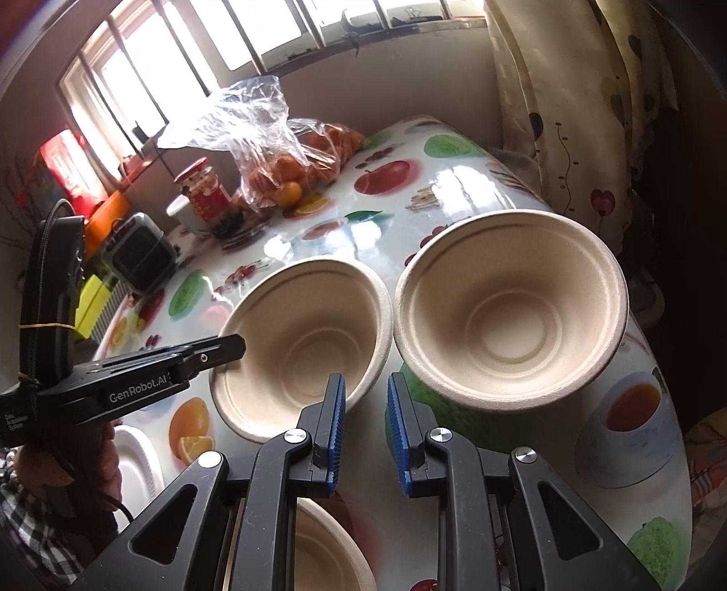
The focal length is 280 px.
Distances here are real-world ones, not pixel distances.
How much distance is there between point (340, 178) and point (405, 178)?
119 millimetres

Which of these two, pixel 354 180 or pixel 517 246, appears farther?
pixel 354 180

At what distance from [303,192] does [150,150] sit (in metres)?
0.56

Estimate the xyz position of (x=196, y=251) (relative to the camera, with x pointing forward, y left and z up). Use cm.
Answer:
(43.5, 29.9, 10.4)

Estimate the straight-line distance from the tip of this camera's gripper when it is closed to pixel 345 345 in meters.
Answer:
0.07

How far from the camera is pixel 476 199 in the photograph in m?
0.25

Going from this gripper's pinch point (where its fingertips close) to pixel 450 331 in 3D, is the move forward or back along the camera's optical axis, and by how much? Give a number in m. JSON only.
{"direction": "forward", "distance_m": 0.040}

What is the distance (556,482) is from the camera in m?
0.05

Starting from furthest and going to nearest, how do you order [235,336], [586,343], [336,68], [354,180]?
1. [336,68]
2. [354,180]
3. [235,336]
4. [586,343]

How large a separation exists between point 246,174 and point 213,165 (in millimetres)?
297

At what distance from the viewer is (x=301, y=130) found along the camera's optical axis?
0.37 m

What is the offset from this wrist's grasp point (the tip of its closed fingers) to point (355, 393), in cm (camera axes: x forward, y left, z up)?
(-0.4, 0.4, -0.2)

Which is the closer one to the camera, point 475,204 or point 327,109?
point 475,204

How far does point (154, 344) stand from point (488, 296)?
406mm

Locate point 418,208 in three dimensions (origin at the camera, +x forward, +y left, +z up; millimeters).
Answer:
(276, -58, 105)

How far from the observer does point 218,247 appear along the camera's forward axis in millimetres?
404

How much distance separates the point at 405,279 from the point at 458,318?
4.6 cm

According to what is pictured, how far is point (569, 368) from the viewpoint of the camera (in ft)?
0.37

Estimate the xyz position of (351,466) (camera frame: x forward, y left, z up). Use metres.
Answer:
(0.153, 0.007, -0.096)

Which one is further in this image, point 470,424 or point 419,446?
point 470,424

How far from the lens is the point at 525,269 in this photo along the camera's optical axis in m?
0.16

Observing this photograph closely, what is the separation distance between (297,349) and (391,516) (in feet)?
0.44

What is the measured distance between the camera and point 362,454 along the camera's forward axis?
0.511 ft

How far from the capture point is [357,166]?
404 millimetres

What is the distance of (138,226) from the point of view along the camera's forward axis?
352mm

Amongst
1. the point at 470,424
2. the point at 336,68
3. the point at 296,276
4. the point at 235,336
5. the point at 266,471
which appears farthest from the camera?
the point at 336,68

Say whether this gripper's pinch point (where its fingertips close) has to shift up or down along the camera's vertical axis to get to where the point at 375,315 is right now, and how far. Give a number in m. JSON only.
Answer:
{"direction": "up", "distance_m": 0.033}
